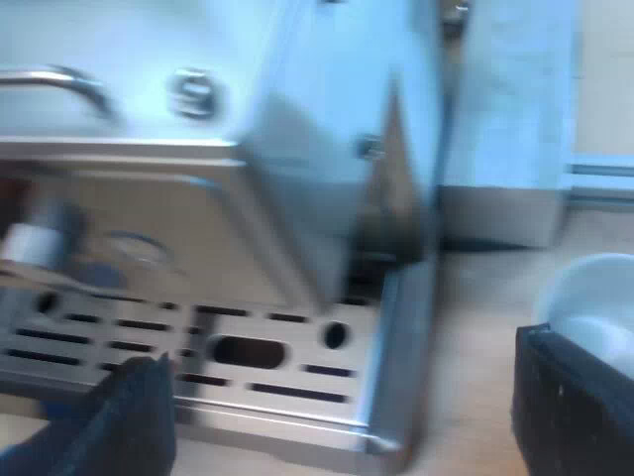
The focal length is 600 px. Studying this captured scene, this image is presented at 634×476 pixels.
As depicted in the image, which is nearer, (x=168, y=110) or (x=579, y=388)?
(x=579, y=388)

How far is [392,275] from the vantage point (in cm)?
40.0

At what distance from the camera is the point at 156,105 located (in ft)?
0.458

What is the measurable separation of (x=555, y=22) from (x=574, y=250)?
0.165m

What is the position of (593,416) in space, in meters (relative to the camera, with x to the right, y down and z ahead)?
(0.036, 0.022, 0.082)

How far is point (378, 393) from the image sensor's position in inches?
14.35

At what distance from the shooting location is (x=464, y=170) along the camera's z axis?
15.66 inches

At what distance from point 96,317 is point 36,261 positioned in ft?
0.931

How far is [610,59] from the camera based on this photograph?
51.0cm

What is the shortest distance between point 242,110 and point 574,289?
0.906 feet

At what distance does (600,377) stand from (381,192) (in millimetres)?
263

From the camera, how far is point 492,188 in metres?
0.389

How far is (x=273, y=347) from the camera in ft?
1.302

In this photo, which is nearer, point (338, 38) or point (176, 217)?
point (176, 217)

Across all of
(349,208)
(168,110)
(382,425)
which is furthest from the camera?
(382,425)

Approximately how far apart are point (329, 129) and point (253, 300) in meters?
0.062

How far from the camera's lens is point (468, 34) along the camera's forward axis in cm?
45.4

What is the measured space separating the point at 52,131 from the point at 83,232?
42 mm

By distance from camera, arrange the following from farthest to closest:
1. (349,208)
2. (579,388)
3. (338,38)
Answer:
1. (349,208)
2. (338,38)
3. (579,388)

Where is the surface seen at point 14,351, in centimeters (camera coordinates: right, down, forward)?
(-22.2, 7.3, 43.6)

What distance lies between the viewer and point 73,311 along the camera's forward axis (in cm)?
44.0

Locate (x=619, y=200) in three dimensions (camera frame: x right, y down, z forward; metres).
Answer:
(0.209, -0.034, 0.435)

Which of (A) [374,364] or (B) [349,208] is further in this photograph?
(A) [374,364]
